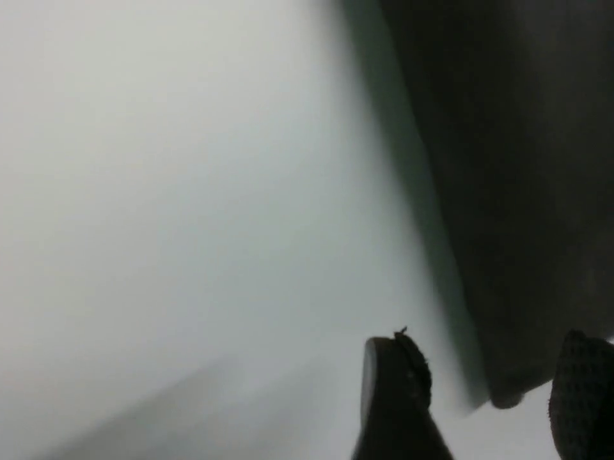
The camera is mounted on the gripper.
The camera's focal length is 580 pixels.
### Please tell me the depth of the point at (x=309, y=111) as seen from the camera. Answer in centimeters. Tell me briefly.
Relative to the camera, the point at (x=309, y=111) sits at a depth of 21 centimeters.

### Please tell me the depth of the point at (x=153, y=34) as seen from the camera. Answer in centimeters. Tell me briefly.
Relative to the camera, the point at (x=153, y=34) sits at a depth of 18 centimeters.

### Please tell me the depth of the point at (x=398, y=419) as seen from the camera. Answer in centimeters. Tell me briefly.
Relative to the camera, the point at (x=398, y=419) sits at a depth of 9 centimeters.

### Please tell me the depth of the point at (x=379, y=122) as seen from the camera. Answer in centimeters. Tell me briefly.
Relative to the camera, the point at (x=379, y=122) sits at a depth of 22 centimeters.

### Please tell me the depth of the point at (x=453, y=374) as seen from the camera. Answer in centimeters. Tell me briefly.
Relative to the camera, the point at (x=453, y=374) sits at a depth of 24 centimeters.

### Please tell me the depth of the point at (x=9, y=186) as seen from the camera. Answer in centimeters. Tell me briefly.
Relative to the camera, the point at (x=9, y=186) sits at a depth of 17 centimeters.

